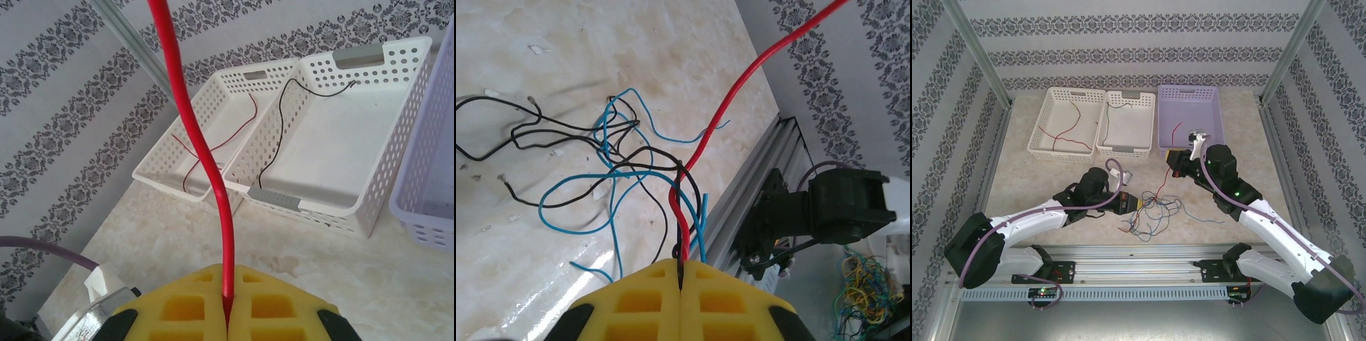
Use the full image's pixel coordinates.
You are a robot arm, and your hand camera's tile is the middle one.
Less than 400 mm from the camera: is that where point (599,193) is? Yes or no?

yes

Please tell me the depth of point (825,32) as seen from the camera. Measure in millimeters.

533 mm

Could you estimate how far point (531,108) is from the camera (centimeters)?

19.4 cm

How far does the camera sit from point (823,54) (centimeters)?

55.2 cm

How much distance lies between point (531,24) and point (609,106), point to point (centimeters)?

8.3 cm

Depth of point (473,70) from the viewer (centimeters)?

17.1 cm

